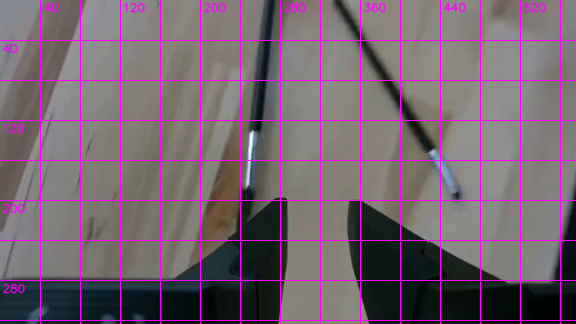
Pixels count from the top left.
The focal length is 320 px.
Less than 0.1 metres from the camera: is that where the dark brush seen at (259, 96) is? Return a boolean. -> False
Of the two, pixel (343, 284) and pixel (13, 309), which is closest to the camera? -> pixel (13, 309)
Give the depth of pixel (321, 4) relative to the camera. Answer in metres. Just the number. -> 0.183
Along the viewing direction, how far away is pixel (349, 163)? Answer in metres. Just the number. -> 0.185
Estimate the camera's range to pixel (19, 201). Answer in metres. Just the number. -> 0.157
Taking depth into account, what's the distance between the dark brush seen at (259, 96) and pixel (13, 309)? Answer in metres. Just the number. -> 0.150
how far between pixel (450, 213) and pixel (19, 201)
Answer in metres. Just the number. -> 0.232
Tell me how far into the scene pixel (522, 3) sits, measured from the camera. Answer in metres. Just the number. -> 0.205
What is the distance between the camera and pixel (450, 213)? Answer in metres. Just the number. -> 0.196
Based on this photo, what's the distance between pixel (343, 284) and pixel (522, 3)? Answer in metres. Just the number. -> 0.213
